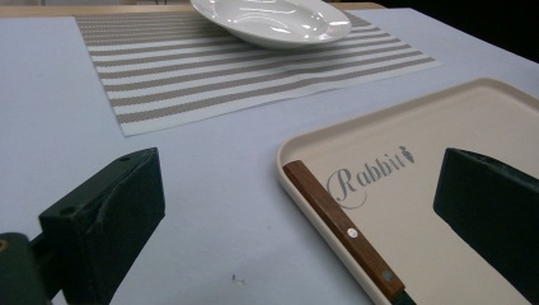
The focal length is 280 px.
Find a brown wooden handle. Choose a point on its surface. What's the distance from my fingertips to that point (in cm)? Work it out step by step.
Where the fingertips would meet: pixel (294, 157), depth ≈ 11.2 cm
Brown wooden handle: pixel (319, 198), depth ≈ 17.3 cm
Ahead = object depth - fingertip depth = 17.3 - 11.2 = 6.1 cm
Right of the fingertips ≈ 2.1 cm
Down from the fingertips ≈ 2.7 cm
Distance = √(ahead² + right² + down²) = √(6.1² + 2.1² + 2.7²) = 7.0 cm
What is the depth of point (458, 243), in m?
0.182
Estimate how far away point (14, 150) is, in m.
0.177
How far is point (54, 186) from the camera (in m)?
0.164
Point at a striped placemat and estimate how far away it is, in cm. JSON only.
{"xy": [184, 74], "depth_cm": 27.5}
